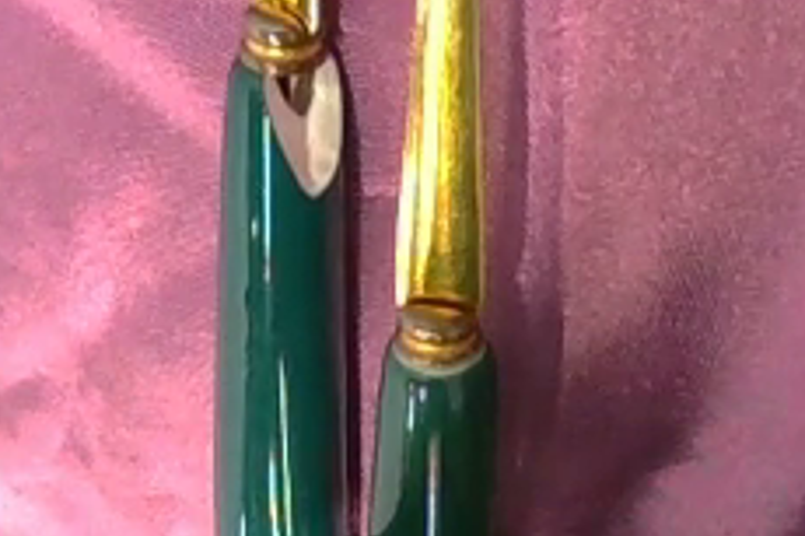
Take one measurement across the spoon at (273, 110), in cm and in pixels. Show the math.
True size ≈ 1.1 cm
Opposite edges: (225, 110), (341, 110)
Size in pixels = 341 − 225 = 116 px
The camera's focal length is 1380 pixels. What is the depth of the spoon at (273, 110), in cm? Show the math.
Depth = focal length × true size / size in pixels = 1380 × 1.1 / 116 = 13.1 cm
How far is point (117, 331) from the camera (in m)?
0.177
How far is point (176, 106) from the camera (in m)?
0.144
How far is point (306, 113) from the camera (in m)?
0.125
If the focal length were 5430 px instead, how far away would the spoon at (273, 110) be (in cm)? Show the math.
Depth = focal length × true size / size in pixels = 5430 × 1.1 / 116 = 51.5 cm
